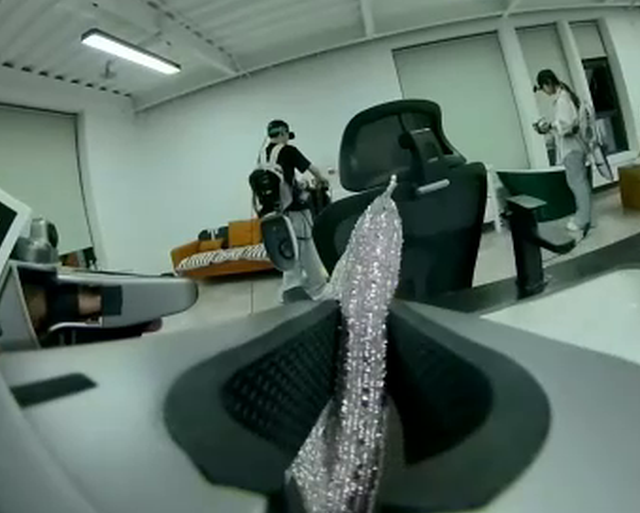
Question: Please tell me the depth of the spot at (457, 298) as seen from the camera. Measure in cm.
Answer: Approx. 55.8 centimeters.

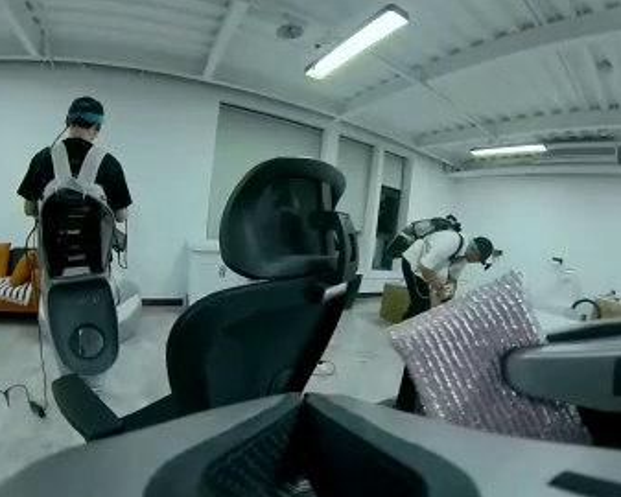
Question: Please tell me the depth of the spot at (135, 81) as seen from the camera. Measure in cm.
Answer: Approx. 258.0 centimeters.

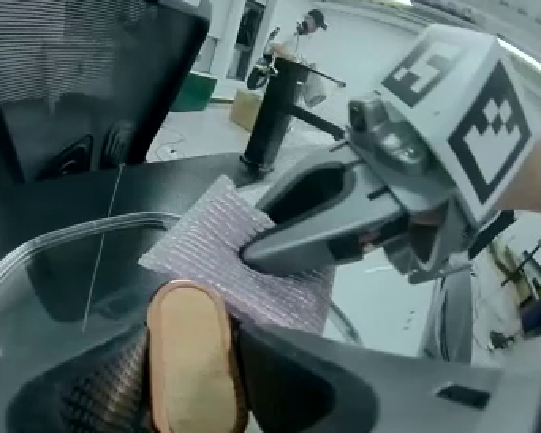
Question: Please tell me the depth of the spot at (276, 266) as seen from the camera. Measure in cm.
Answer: Approx. 15.4 centimeters.

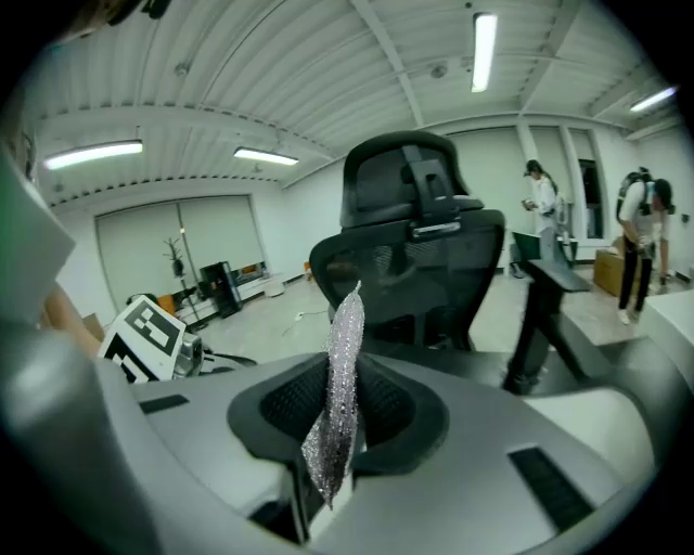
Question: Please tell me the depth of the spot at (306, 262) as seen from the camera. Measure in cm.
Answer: Approx. 419.3 centimeters.

